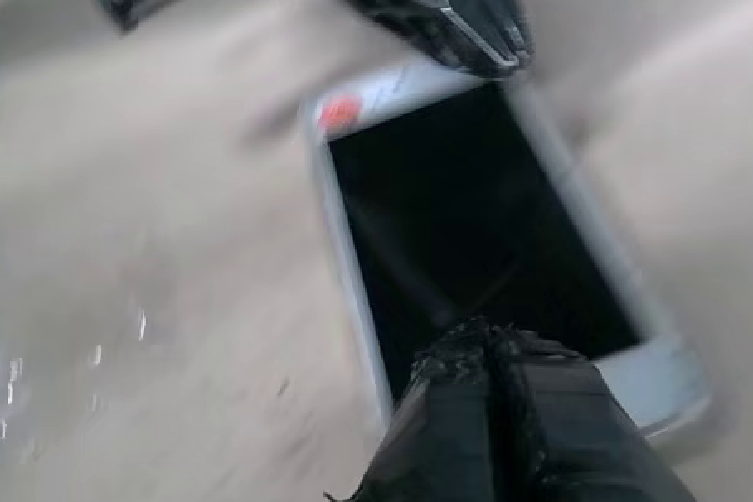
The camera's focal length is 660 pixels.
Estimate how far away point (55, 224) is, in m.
0.185
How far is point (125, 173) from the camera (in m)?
0.189
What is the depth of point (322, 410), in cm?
13.3
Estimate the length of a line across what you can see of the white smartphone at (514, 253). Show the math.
Real size ~ 5.9 cm
Endpoints: (351, 300), (613, 226)
Size in pixels = sqrt((613 - 351)**2 + (300 - 226)**2) = 272 px
